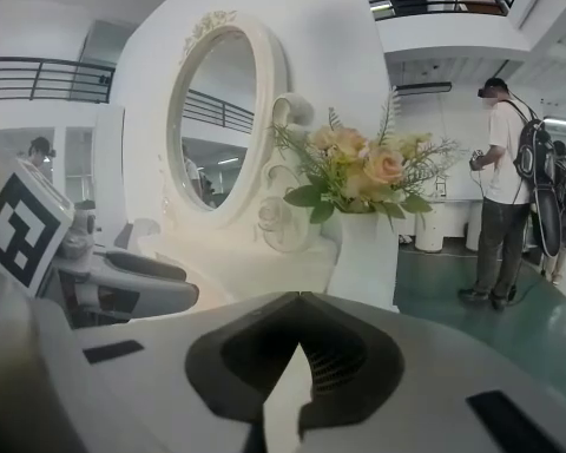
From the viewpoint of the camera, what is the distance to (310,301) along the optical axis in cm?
9.5

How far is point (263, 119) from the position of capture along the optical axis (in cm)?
31.5

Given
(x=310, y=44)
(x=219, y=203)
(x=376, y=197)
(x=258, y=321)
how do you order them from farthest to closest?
(x=219, y=203)
(x=310, y=44)
(x=376, y=197)
(x=258, y=321)

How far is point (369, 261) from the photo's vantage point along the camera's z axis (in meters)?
0.22

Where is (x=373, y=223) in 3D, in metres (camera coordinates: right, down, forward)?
(0.115, -0.002, 0.210)

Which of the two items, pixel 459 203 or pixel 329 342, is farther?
pixel 459 203

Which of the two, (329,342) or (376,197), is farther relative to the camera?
(376,197)

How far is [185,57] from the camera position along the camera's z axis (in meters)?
0.43

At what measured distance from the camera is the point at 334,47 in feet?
0.81

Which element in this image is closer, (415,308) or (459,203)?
(415,308)

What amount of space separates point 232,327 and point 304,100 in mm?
373

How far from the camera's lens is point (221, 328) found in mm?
71

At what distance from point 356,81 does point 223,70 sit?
435 mm

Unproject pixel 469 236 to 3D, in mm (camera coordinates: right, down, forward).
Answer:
(2537, 228, 1702)

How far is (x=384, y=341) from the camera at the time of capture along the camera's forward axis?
0.06 meters

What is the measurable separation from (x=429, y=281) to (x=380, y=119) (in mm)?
1924

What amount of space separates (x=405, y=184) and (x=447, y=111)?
298.2cm

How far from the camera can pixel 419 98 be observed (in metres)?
1.71

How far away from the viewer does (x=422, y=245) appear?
6.677ft

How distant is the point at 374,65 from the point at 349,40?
8.3 centimetres

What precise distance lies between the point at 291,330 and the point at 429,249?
8.902ft

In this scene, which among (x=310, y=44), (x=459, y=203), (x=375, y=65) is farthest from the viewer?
(x=459, y=203)

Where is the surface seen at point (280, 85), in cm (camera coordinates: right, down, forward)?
(-1.3, -28.5, 29.8)
